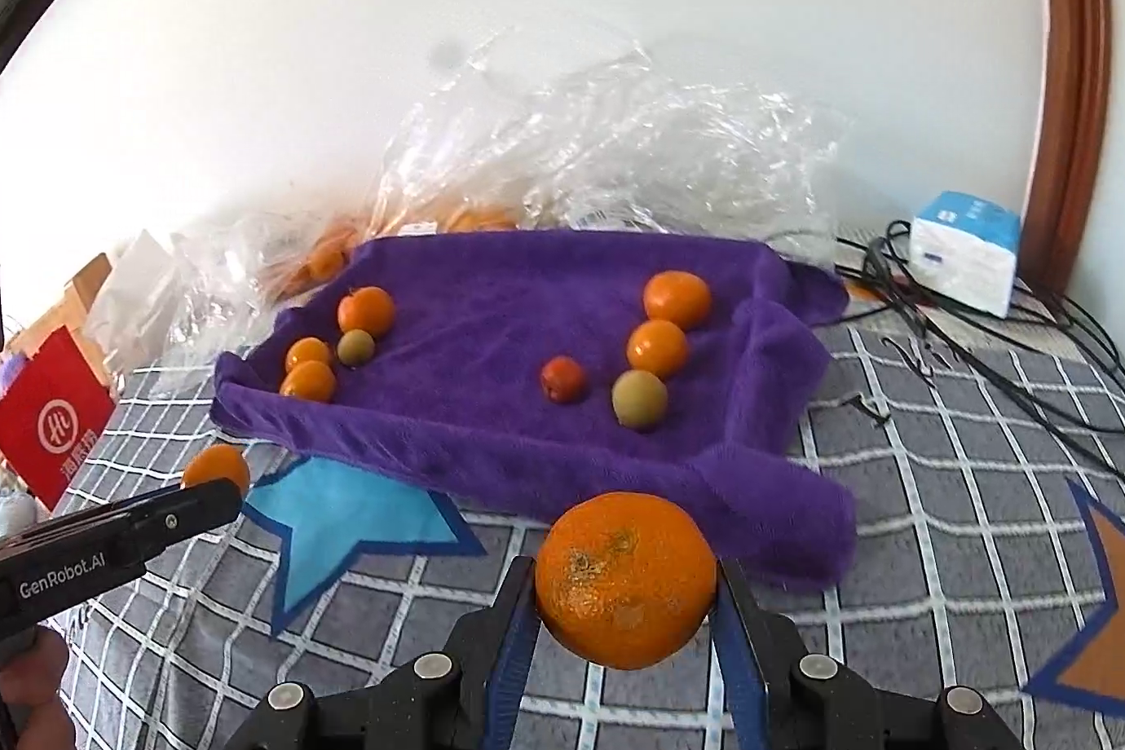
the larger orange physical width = 4 cm
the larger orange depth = 10 cm
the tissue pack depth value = 29 cm
